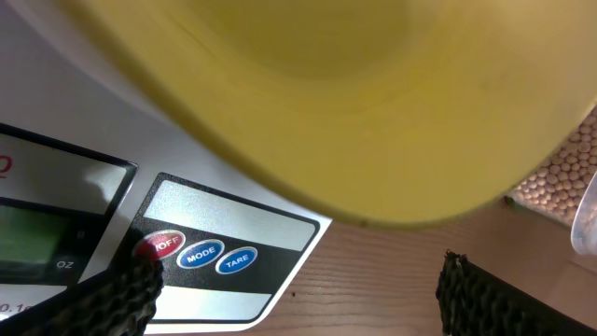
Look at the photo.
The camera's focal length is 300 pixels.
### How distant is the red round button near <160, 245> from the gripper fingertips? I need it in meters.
0.044 m.

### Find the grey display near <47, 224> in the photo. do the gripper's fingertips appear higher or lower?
Lower.

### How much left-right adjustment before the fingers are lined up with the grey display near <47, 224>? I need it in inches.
2.4 in to the left.

